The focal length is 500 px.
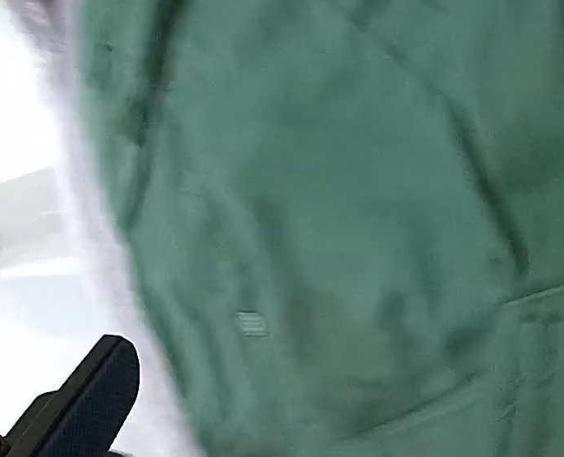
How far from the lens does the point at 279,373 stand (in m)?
0.28

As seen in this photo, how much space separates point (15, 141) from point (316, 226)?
74.54 inches

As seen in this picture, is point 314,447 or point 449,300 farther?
point 314,447

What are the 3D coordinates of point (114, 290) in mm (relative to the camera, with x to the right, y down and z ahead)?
(-257, 96, 736)

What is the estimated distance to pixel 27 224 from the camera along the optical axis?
1661 mm

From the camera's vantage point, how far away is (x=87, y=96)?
0.58m

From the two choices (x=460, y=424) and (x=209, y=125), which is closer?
(x=460, y=424)

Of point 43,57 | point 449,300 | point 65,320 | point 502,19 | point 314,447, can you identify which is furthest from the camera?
point 65,320

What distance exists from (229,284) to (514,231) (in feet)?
0.75

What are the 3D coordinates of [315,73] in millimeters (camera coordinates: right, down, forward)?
(12, -60, 189)

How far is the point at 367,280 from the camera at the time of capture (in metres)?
0.18

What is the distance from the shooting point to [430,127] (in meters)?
0.14

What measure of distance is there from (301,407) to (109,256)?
53.1 cm

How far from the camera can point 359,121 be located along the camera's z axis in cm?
16.9

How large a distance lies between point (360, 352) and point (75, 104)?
706 millimetres

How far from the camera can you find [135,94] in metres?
0.42

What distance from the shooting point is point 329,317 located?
0.21m

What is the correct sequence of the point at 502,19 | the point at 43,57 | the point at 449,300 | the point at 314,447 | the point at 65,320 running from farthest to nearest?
the point at 65,320 → the point at 43,57 → the point at 314,447 → the point at 449,300 → the point at 502,19

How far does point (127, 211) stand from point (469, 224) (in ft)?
1.44

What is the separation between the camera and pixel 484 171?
123 mm

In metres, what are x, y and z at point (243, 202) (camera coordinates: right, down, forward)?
(-0.022, -0.014, 0.283)

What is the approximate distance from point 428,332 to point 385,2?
108 millimetres

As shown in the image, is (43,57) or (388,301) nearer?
(388,301)
